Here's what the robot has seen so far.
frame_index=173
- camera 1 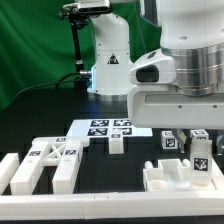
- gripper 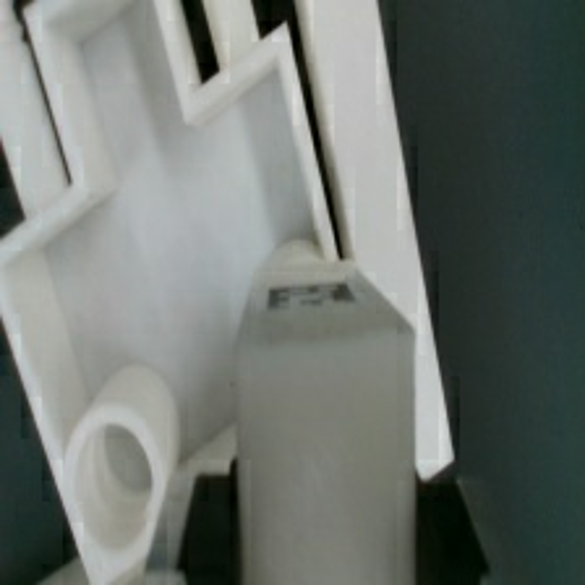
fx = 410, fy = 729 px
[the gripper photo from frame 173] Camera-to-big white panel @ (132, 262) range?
Looks like 156 mm.

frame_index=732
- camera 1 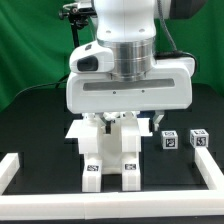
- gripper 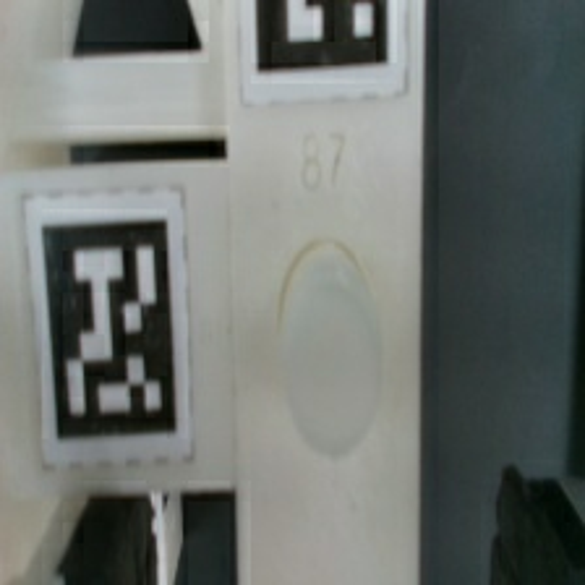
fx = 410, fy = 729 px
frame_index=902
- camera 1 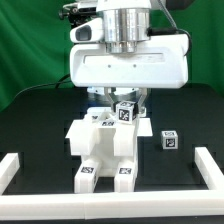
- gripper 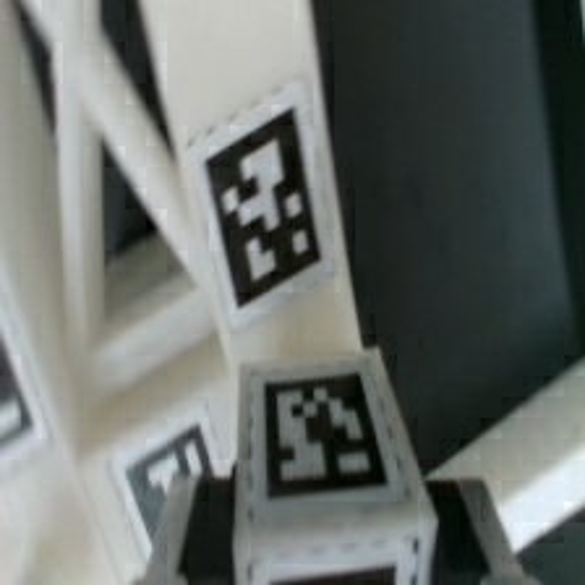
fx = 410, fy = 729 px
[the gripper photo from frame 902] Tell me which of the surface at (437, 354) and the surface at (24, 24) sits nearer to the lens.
Closer: the surface at (24, 24)

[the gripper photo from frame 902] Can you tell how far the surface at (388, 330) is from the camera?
The camera is 208 mm from the surface at (388, 330).

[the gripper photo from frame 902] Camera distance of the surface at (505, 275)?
The surface at (505, 275) sits about 204 mm away.

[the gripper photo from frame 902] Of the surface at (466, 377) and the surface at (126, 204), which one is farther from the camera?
I think the surface at (466, 377).

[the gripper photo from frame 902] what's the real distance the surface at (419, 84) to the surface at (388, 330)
Best guess: 68 mm.

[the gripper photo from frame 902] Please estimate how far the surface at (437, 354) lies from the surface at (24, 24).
Roughly 206 mm in a straight line.

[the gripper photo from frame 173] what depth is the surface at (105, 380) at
Close to 159 mm.

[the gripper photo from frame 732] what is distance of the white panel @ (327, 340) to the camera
That's 68 mm.

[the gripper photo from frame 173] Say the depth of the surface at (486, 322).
Maybe 170 mm.

